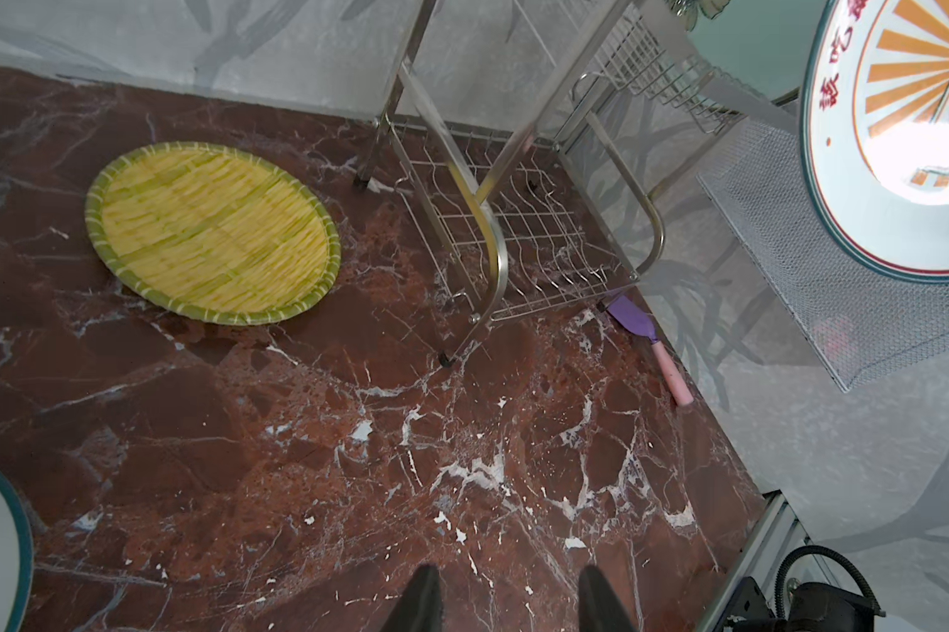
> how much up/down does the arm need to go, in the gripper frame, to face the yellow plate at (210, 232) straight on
up 0.8 cm
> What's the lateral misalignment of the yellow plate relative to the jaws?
left 26.2 cm
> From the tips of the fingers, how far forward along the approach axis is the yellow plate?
31.5 cm
